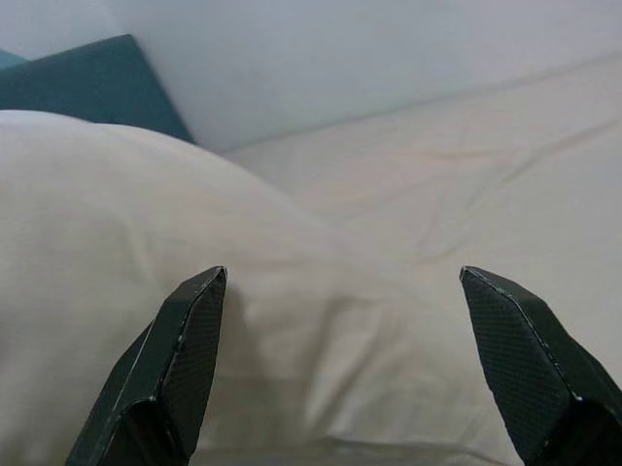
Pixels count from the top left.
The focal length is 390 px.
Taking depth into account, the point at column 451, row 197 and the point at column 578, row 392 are 53.9 cm apart.
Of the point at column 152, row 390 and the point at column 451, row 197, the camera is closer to the point at column 152, row 390.
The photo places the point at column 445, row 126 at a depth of 80.1 cm.
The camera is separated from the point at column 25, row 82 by 86.9 cm.
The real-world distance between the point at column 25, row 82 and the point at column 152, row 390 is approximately 105.4 cm.
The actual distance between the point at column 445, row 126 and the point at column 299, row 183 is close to 31.9 cm.
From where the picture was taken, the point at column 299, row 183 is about 84.3 cm away.
